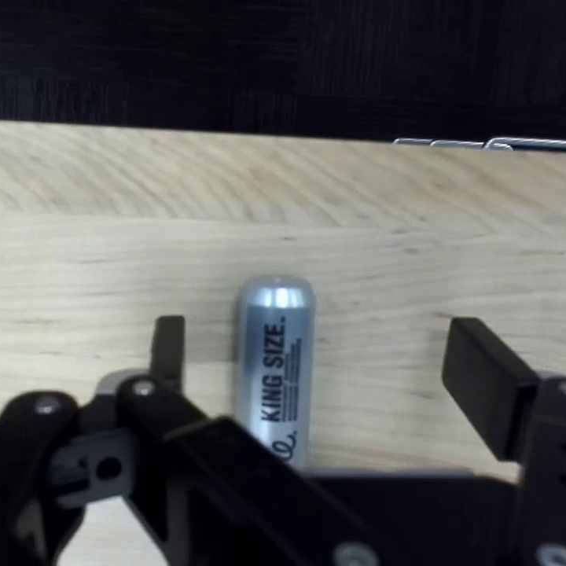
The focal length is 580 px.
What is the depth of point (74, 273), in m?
0.17
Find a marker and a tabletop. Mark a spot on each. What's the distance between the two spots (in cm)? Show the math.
Marker: at (276, 362), depth ~ 15.3 cm
Tabletop: at (37, 291), depth ~ 16.8 cm
Gap in the image plane ~ 7.1 cm
Depth gap = 16.8 - 15.3 = 1.5 cm
Total distance = sqrt(gap in the image plane**2 + depth gap**2) = sqrt(7.1**2 + 1.5**2) = 7.3 cm
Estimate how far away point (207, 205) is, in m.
0.16
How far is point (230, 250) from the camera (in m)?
0.17
